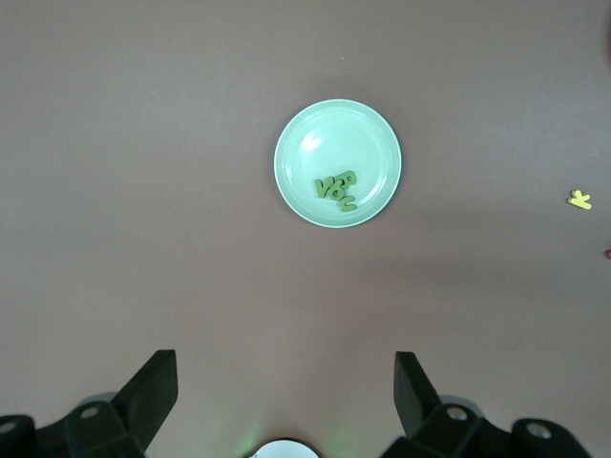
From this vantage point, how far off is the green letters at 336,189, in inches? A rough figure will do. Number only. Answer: 24
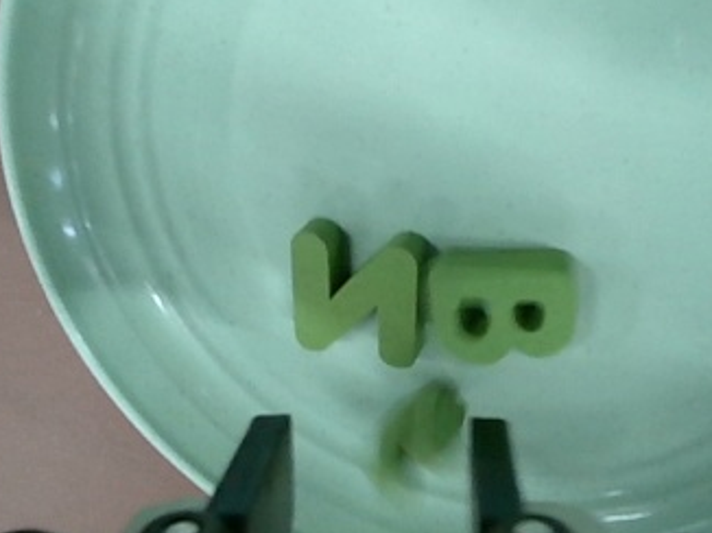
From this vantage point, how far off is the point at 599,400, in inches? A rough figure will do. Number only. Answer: 8
